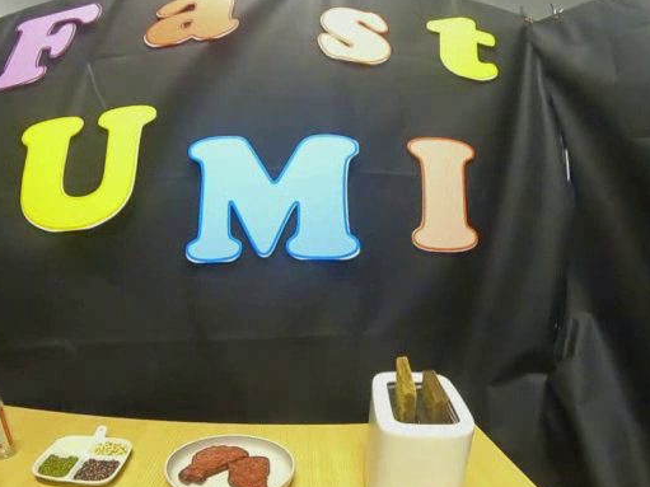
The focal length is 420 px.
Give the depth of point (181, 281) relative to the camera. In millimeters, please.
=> roughly 873 mm
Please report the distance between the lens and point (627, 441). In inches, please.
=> roughly 26.0 in
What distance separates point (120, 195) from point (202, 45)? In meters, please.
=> roughly 0.506 m
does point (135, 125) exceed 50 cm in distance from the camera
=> yes
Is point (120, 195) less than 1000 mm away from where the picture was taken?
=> yes
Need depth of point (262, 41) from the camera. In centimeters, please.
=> roughly 95.3 cm
